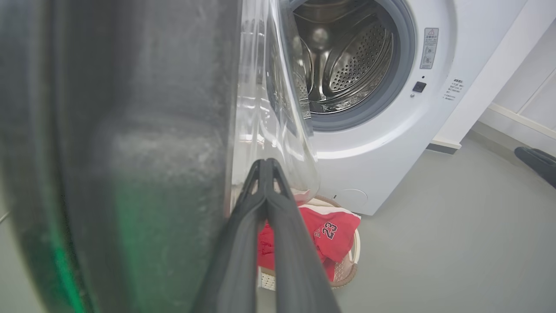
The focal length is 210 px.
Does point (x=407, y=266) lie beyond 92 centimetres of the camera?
no
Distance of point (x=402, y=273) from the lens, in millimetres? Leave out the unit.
631
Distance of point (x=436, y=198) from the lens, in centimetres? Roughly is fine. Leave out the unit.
92
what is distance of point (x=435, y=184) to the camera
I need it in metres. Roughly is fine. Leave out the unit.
1.00
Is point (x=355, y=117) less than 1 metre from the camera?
yes
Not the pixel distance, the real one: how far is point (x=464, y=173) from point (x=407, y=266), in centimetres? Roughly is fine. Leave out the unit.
79
